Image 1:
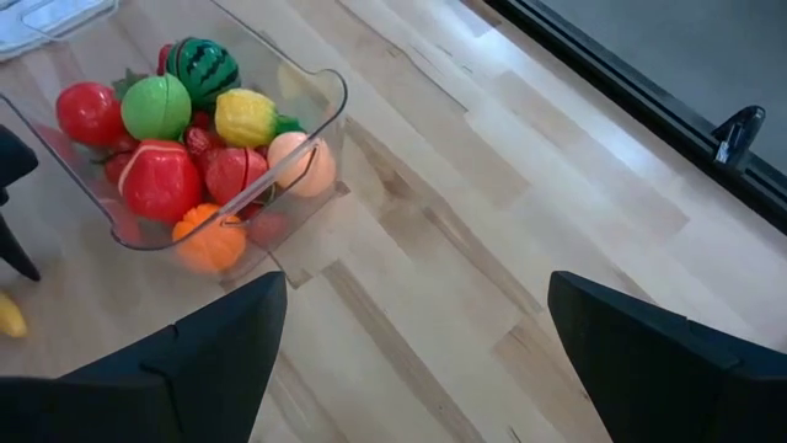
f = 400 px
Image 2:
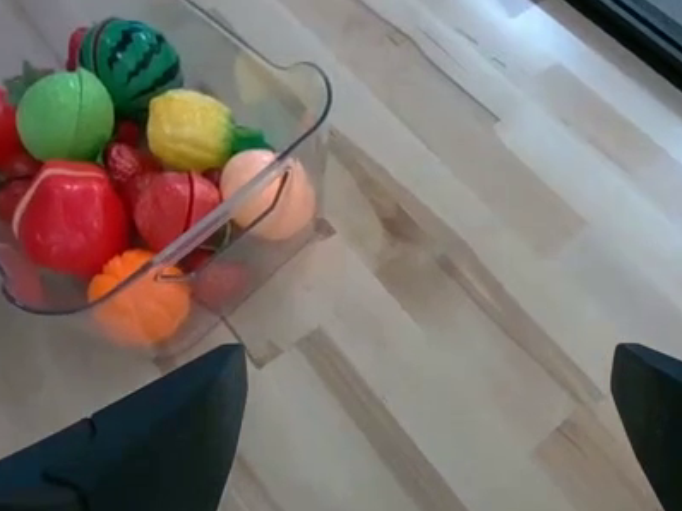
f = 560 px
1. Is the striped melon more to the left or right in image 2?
left
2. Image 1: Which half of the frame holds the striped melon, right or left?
left
